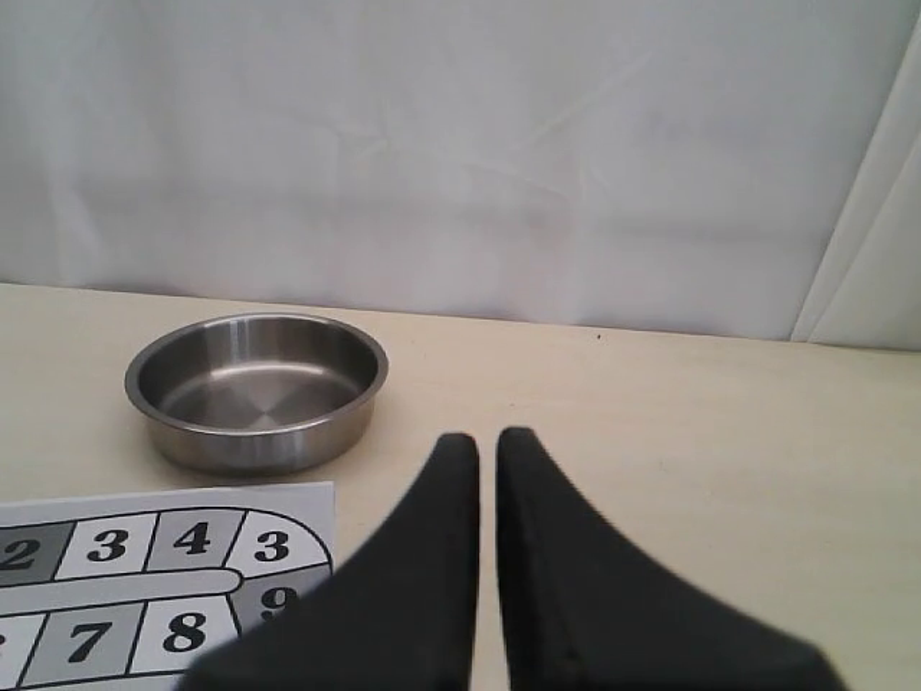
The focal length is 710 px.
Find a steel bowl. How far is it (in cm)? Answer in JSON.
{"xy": [248, 395], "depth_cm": 55.4}
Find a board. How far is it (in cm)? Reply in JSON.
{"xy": [123, 586], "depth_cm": 37.8}
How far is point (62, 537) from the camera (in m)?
0.407
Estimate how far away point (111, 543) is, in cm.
40.6
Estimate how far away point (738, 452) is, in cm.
53.6
